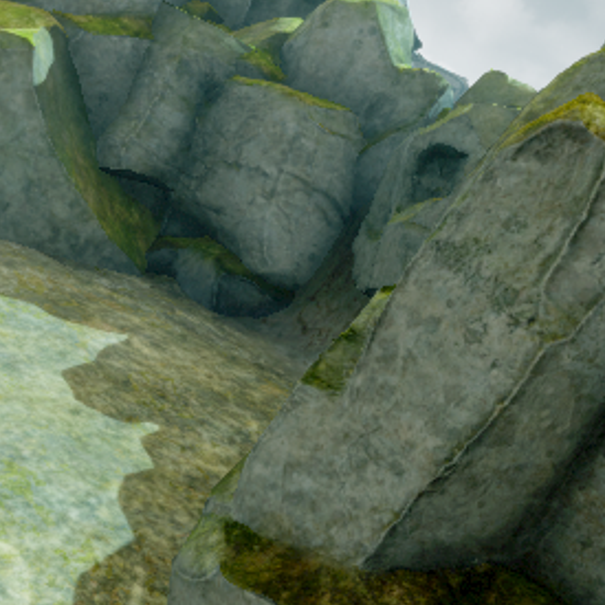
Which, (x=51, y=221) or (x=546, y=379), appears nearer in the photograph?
(x=546, y=379)

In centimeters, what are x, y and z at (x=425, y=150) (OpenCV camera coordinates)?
(249, -321, 1631)

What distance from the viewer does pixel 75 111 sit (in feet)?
61.9

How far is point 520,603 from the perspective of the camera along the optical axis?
172 inches

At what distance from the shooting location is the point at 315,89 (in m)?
19.5

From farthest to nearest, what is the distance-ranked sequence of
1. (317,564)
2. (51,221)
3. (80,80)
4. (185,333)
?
(80,80) > (51,221) > (185,333) > (317,564)

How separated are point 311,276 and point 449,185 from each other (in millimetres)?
4868

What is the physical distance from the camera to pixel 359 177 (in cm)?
1945

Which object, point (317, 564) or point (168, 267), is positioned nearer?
point (317, 564)

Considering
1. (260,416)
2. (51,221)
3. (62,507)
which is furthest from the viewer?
(51,221)

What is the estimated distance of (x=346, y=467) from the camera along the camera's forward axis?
4654mm

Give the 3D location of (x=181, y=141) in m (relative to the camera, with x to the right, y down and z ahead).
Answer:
(-3.48, -4.41, 19.67)

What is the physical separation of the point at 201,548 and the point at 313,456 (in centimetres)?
113

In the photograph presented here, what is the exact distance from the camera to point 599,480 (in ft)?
14.7

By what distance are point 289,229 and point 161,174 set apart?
4029 mm

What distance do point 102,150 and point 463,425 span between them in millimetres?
17217

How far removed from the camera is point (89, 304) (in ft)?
48.4

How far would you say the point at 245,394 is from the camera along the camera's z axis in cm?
1327

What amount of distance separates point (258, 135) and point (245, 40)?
4.91 m

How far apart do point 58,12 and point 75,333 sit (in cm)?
1123

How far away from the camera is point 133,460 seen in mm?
8842

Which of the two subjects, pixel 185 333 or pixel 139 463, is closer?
pixel 139 463

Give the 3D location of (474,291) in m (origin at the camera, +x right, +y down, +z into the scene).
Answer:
(0.95, -0.04, 4.35)
